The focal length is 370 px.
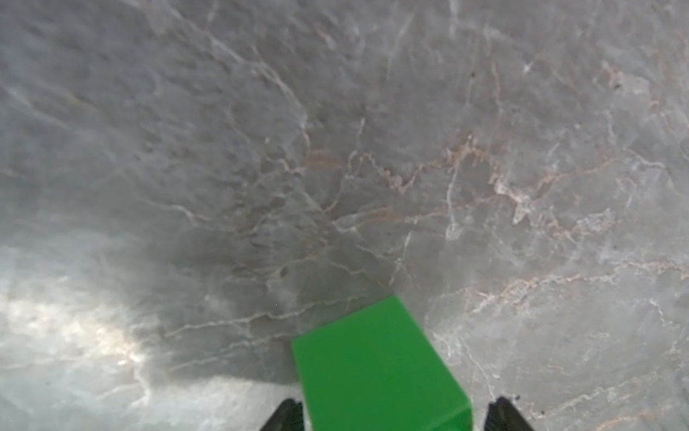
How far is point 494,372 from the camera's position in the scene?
13.7 centimetres

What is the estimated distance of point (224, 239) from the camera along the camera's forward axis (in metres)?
0.09

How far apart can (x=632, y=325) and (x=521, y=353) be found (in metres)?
0.07

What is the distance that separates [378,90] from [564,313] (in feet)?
0.39

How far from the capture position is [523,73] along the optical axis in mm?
92

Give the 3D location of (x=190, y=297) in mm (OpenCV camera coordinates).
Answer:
(-34, 17, 88)

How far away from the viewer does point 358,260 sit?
0.10 metres

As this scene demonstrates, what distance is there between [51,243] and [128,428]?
4.7cm

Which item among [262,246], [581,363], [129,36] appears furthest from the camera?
[581,363]

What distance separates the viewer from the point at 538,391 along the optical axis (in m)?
0.15

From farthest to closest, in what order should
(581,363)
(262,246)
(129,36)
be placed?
1. (581,363)
2. (262,246)
3. (129,36)

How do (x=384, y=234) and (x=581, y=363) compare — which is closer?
(x=384, y=234)

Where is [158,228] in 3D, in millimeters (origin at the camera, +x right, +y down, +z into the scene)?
(-37, 2, 80)

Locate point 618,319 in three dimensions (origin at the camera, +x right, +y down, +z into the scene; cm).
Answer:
(12.7, 4.5, 15.5)

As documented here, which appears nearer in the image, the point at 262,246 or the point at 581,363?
the point at 262,246

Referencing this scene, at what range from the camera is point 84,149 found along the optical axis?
7.1cm

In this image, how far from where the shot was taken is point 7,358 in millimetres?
82

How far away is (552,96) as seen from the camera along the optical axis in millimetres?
98

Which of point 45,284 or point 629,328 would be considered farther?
point 629,328

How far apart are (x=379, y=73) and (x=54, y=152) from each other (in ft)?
0.20

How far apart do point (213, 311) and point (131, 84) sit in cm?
4.8

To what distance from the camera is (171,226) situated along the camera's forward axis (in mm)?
81

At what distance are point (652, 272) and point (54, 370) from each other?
210 mm
